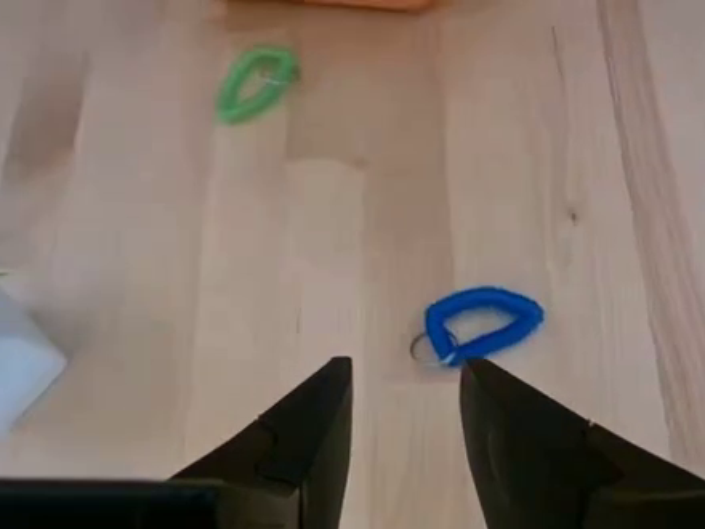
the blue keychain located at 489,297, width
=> 3 centimetres
